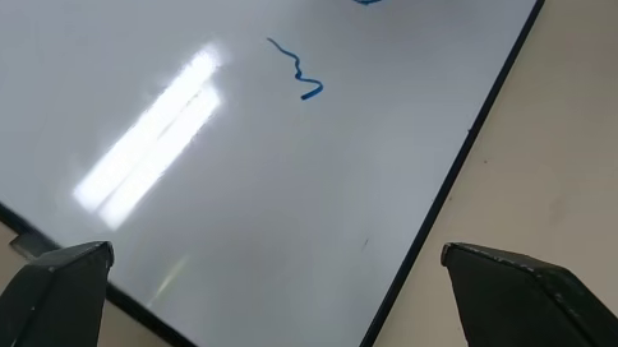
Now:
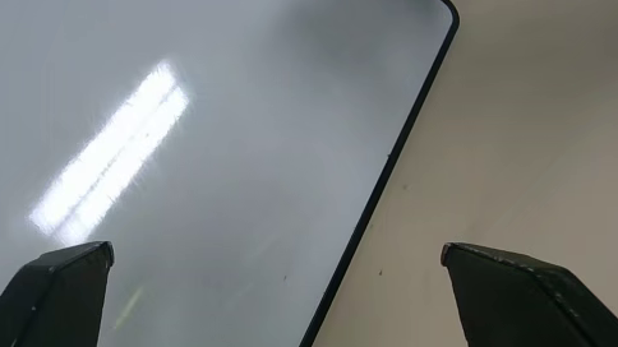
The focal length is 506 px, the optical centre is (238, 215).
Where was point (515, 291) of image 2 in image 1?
on the gripper
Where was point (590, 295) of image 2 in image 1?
on the gripper
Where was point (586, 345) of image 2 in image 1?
on the gripper
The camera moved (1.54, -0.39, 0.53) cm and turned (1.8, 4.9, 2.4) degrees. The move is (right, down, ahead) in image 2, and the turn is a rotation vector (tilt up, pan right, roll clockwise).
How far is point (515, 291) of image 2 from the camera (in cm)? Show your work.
Match in image 1: it moves with the camera, so can't triangulate
Depth ≈ 8.0 cm
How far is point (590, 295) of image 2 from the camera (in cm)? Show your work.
Match in image 1: it moves with the camera, so can't triangulate
Depth ≈ 7.1 cm
